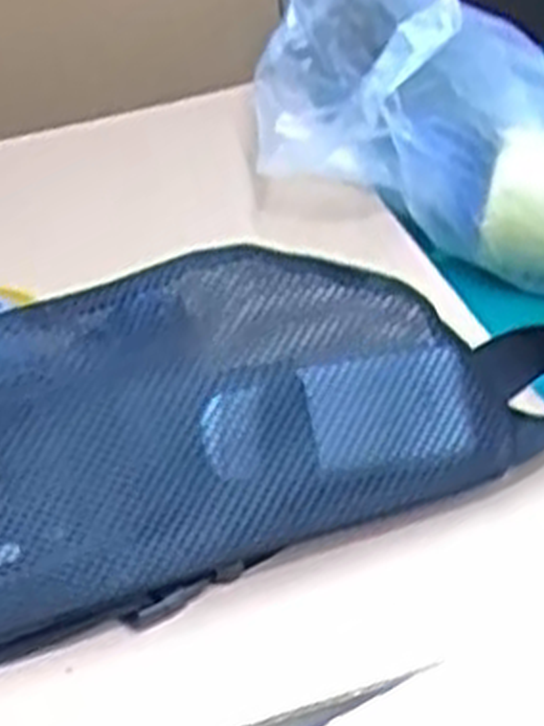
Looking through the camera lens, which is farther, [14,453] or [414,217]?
[414,217]

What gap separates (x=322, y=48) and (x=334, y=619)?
0.422 meters

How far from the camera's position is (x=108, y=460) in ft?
1.688

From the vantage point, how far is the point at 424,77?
0.645 metres

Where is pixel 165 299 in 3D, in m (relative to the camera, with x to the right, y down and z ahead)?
(-0.048, -0.028, 0.550)

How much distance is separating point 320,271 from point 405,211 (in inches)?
7.37

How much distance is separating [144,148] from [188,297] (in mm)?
312

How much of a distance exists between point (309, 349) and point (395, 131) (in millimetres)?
183

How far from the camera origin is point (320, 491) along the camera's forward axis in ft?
1.722

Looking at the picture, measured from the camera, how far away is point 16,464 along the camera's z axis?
507 millimetres

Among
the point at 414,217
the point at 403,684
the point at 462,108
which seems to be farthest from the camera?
the point at 414,217

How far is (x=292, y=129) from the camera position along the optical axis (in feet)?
2.472

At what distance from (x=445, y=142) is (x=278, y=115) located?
0.120 m

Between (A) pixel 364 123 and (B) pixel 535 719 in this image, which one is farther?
(A) pixel 364 123

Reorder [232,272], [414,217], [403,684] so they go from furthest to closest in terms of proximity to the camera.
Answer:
[414,217] → [232,272] → [403,684]

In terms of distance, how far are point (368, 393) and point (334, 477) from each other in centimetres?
4.2

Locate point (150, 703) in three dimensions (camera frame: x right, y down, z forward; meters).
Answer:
(-0.049, 0.138, 0.485)

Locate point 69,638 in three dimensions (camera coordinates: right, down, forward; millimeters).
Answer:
(-86, 118, 513)

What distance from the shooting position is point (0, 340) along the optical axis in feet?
1.734

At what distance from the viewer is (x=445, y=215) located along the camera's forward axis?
2.372 feet

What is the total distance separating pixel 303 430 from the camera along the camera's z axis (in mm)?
530

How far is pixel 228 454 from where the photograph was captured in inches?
20.55

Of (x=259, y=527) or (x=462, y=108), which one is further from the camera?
(x=462, y=108)
